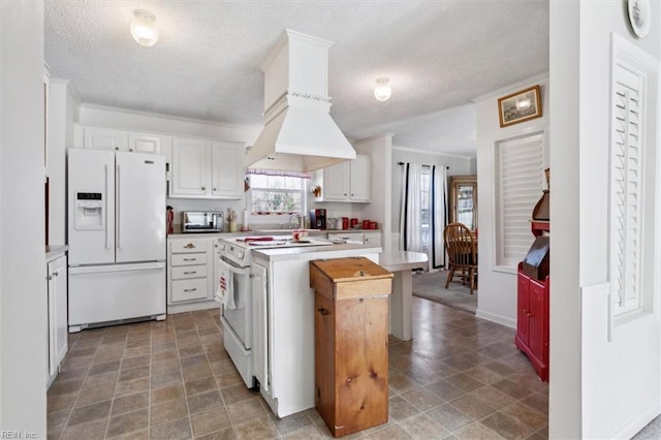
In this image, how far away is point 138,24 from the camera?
210 cm

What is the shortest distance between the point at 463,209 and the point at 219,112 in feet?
18.0

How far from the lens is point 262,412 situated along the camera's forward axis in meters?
1.89

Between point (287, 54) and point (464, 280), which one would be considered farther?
point (464, 280)

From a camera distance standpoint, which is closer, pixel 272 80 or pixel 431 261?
pixel 272 80

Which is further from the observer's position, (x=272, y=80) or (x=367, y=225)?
(x=367, y=225)

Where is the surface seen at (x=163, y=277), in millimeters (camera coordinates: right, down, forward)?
(-1902, 654, 3633)

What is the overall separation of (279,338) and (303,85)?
1816 mm

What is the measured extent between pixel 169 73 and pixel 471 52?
2.69 m

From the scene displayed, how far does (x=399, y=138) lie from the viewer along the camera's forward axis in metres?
5.69

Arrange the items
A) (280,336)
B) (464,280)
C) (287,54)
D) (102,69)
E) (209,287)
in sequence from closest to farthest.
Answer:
(280,336) < (287,54) < (102,69) < (209,287) < (464,280)

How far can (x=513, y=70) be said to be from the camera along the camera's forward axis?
290 centimetres

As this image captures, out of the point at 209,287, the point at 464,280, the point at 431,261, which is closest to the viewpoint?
the point at 209,287

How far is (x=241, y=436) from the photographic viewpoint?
1680mm

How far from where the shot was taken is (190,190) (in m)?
4.17

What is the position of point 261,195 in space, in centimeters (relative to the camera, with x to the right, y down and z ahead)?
(-109, -38, 504)

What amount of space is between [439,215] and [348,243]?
4.74m

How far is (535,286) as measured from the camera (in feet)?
7.54

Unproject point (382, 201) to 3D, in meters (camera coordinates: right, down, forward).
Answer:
(0.88, -0.31, 5.40)

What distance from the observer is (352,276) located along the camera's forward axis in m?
1.65

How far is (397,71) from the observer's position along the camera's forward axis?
9.78 feet

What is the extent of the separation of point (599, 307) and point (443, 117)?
353 centimetres

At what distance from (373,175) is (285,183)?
5.07 feet
